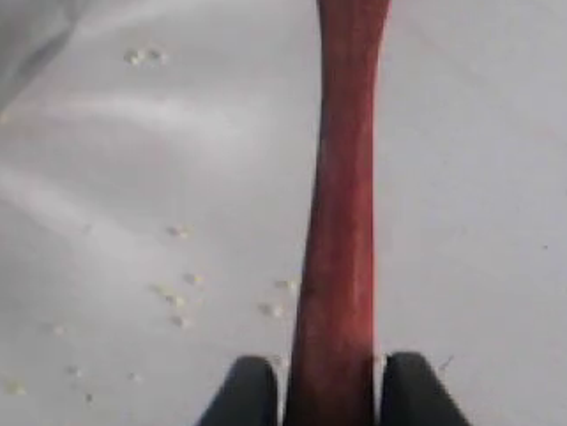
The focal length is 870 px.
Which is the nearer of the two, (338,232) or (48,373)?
(338,232)

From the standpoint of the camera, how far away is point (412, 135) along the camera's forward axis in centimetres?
16.7

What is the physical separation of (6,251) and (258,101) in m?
0.055

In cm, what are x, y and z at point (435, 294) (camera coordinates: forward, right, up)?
(15.9, 2.8, -1.5)

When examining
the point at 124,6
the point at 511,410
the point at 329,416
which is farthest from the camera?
the point at 124,6

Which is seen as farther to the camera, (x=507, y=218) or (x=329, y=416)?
(x=507, y=218)

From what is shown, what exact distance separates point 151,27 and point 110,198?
3.7cm

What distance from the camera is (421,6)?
0.568 feet

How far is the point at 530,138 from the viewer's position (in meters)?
0.165

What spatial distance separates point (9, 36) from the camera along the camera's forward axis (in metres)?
0.120

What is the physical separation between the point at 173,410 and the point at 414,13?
0.089 m

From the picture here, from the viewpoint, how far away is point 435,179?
16.4 cm

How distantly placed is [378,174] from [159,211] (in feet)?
0.138

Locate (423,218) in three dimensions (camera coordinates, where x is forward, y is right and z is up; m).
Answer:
(0.163, 0.026, -0.001)

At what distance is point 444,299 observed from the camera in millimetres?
159

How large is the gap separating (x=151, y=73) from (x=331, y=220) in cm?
7.7

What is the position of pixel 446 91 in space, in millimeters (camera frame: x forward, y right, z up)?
(168, 32, 24)

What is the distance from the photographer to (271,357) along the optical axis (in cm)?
15.9

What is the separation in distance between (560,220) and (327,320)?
2.88 inches

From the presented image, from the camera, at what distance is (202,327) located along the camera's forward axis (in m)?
0.161

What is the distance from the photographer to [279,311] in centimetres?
16.0

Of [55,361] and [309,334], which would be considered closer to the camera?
[309,334]

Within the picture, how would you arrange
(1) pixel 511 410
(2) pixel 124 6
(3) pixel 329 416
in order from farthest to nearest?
(2) pixel 124 6, (1) pixel 511 410, (3) pixel 329 416
